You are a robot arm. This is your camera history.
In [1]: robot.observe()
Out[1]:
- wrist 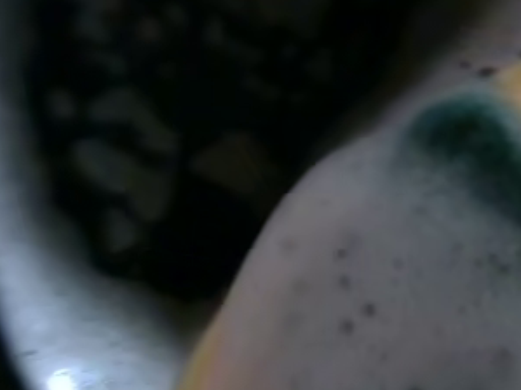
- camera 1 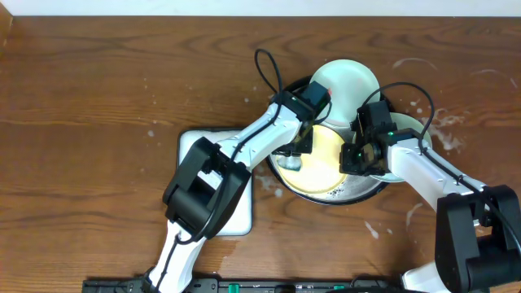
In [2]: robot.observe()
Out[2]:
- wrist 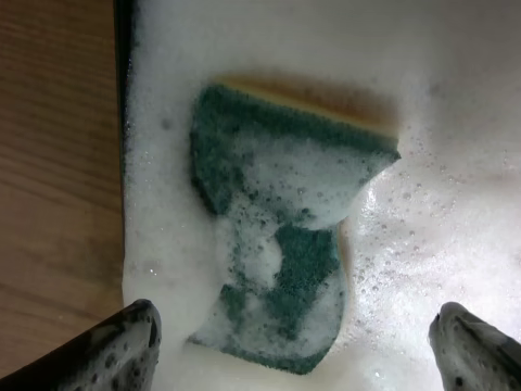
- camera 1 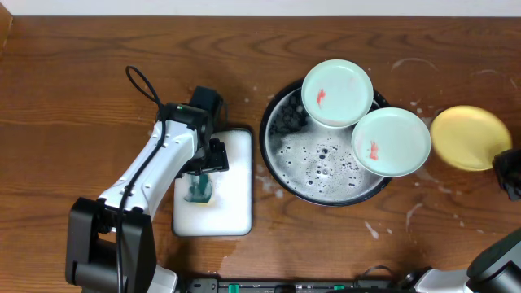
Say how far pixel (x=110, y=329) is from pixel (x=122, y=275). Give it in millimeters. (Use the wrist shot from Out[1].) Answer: 10 millimetres
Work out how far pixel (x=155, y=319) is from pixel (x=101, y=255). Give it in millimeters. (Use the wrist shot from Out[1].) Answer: 14 millimetres
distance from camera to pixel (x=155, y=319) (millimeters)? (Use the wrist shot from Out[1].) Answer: 99 millimetres
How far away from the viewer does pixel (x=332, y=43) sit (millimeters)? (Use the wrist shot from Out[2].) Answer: 123 millimetres
